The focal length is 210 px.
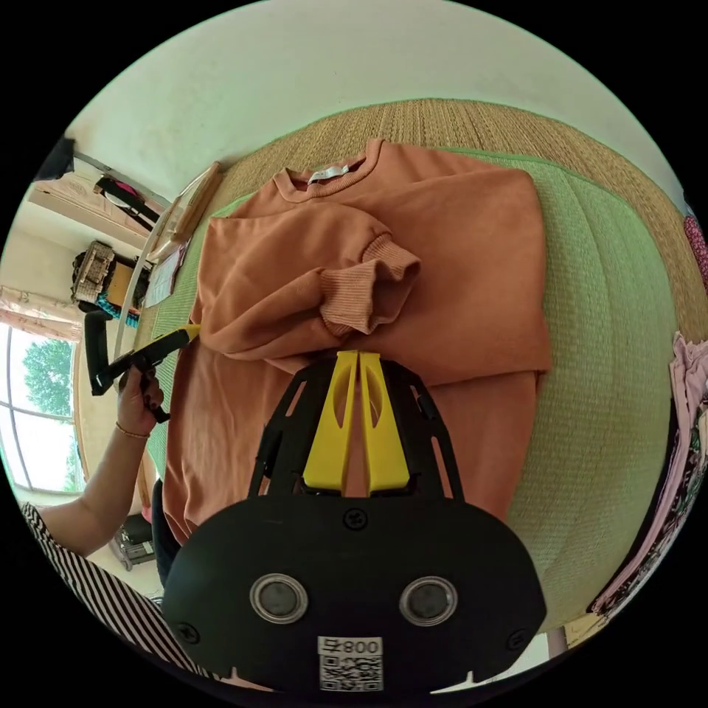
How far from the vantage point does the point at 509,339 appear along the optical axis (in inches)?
5.36

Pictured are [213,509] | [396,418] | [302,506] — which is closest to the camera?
[302,506]

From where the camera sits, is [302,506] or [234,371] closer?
[302,506]

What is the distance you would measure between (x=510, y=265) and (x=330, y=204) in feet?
0.642

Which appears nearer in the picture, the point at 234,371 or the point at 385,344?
the point at 385,344

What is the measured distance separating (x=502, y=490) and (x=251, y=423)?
0.934 feet

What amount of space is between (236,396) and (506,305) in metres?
0.328

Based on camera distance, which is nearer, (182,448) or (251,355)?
(251,355)

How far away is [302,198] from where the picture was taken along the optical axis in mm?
252

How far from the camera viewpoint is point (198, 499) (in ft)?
0.855

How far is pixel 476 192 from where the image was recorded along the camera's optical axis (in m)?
0.155

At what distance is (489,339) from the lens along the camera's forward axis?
145 millimetres

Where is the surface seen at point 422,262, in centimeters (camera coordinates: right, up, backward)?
(6.3, 9.1, -17.8)

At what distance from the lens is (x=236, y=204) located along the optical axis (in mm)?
361

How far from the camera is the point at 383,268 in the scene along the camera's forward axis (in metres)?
0.149

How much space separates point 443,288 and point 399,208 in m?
0.108

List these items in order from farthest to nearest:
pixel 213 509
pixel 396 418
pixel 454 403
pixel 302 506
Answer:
pixel 213 509
pixel 454 403
pixel 396 418
pixel 302 506

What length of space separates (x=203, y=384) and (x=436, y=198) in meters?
0.430

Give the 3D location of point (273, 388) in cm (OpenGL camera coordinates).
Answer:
(-9.7, -3.5, -23.0)

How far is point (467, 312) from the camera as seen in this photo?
0.156 meters

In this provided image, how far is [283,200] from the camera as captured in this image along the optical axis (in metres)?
0.272

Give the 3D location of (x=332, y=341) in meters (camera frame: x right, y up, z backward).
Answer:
(-0.021, 0.015, -0.182)

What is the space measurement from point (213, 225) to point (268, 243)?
0.261 metres
